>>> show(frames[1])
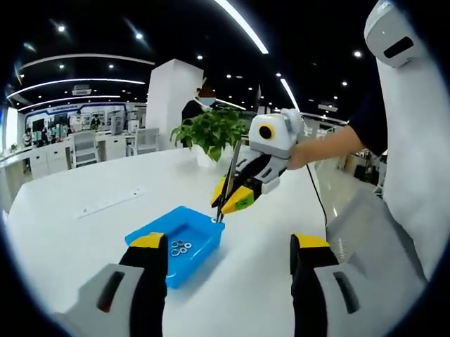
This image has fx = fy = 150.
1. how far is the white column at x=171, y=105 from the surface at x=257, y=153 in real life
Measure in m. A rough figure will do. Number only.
3.3
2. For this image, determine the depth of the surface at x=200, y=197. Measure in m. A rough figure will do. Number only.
0.5
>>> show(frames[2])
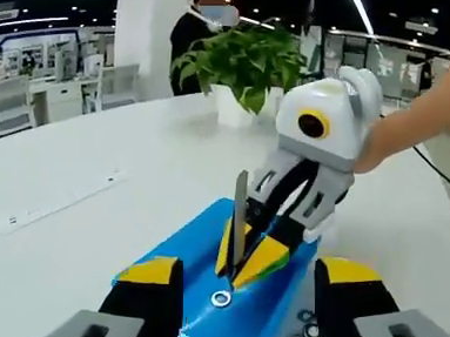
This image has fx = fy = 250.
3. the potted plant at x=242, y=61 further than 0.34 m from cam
yes
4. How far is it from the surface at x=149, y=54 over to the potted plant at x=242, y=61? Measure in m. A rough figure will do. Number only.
2.7
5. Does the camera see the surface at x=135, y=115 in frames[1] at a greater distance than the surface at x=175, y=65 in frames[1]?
yes
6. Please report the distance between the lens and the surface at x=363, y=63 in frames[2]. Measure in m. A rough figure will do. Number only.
4.6
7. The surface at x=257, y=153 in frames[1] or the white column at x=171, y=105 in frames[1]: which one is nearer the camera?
surface at x=257, y=153 in frames[1]
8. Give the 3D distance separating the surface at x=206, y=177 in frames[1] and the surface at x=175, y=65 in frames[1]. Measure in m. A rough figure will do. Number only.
3.3
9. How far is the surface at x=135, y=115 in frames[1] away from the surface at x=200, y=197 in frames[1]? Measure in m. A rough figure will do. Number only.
6.0
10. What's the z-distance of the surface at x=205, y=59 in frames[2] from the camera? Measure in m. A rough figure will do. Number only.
0.7
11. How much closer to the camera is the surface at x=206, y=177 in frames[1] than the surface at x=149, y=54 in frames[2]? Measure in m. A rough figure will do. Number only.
2.2
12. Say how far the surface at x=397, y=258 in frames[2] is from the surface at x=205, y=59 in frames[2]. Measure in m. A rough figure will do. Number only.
0.7
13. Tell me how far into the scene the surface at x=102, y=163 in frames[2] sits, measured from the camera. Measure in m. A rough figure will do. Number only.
0.5
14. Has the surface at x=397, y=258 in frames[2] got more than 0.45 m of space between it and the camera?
no
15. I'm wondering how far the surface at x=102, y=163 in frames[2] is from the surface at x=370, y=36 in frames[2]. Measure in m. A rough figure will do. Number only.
5.9
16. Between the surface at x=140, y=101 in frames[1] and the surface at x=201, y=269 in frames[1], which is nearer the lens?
surface at x=201, y=269 in frames[1]
